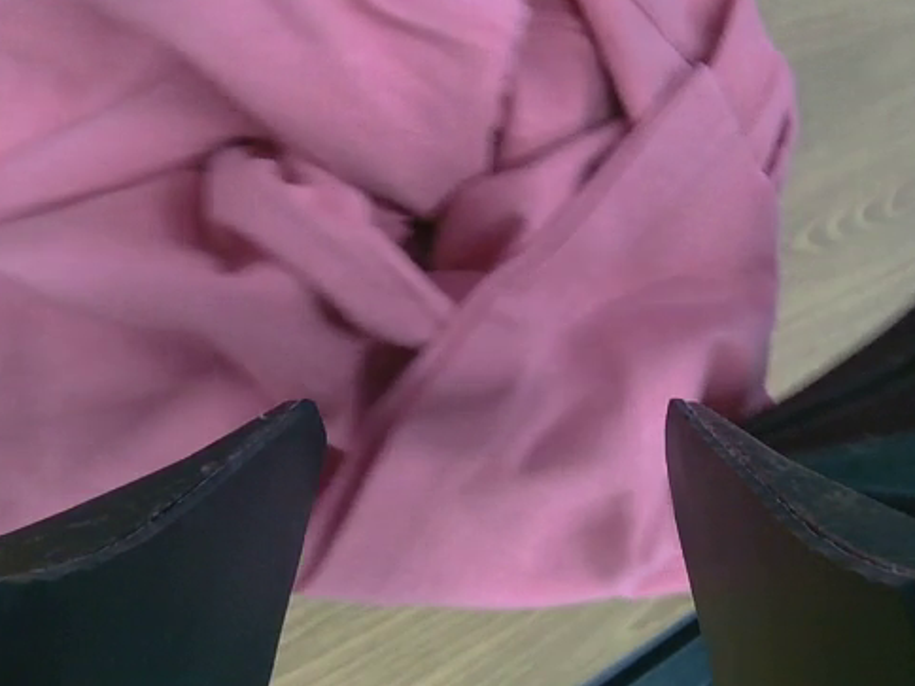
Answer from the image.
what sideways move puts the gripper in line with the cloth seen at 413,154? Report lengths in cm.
With respect to the gripper tips, the lateral displacement of the cloth seen at 413,154 is 1.8 cm to the left.
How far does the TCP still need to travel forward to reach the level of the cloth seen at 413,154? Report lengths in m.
Moving straight along its axis, the tool tip reaches the level of the cloth seen at 413,154 after 0.050 m.
